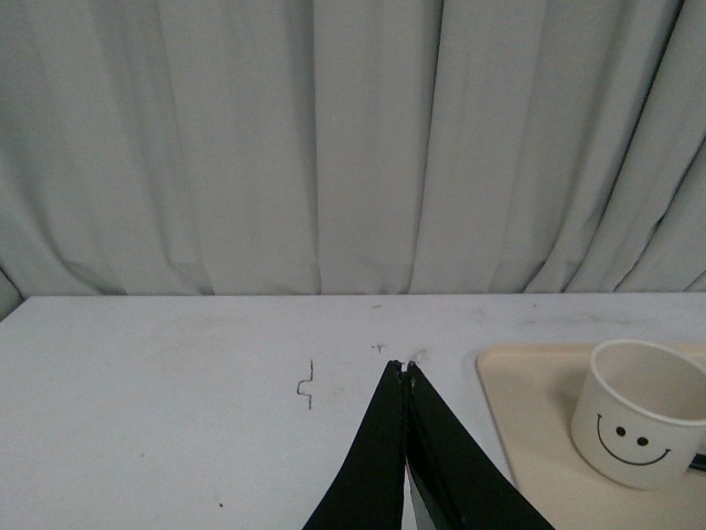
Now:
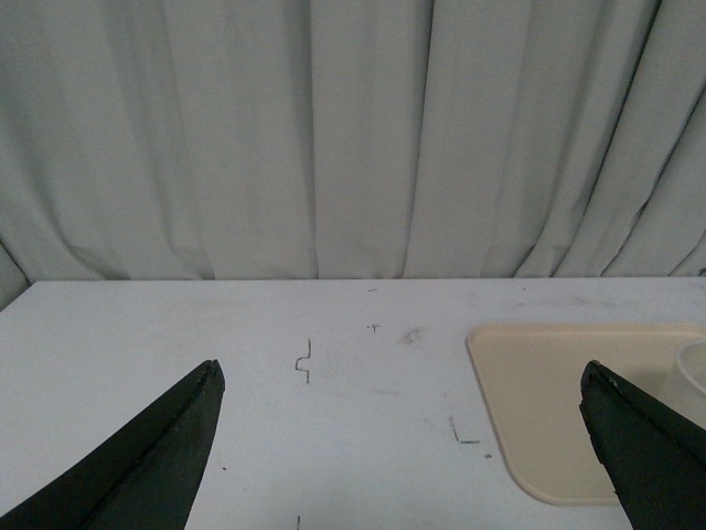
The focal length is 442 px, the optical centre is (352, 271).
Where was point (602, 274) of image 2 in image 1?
[615, 290]
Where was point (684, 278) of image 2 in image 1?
[701, 294]
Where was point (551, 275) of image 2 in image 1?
[562, 291]
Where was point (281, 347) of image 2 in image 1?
[282, 368]
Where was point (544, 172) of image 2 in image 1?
[556, 186]
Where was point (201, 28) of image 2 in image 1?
[199, 37]
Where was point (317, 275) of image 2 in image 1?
[319, 291]
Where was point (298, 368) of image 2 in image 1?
[300, 392]
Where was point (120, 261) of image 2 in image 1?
[116, 276]
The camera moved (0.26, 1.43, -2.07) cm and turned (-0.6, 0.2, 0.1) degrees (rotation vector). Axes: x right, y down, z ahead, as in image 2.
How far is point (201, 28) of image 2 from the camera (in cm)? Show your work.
Same point in image 1: (199, 37)
Lens distortion: small
Without the rotation = (199, 37) rotated by (0.6, -0.2, -0.1) degrees = (196, 31)
Parallax in x = 196 - 201 = -5 px, too small to triangulate
Depth ~ 41.6 cm
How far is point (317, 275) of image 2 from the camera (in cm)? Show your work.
Same point in image 1: (319, 291)
Lens distortion: small
Without the rotation = (319, 291) rotated by (0.6, -0.2, -0.1) degrees = (317, 286)
Parallax in y = 286 - 275 = 11 px
Pixels from centre = 286 - 271 = 15 px
Depth = (focal length * move down - pixels from centre * move ahead) / parallax = (442 * 1.43 - 15 * (-2.07)) / 11 = (632.06 - (-31.05)) / 11 = 663.11 / 11 = 60.3 cm
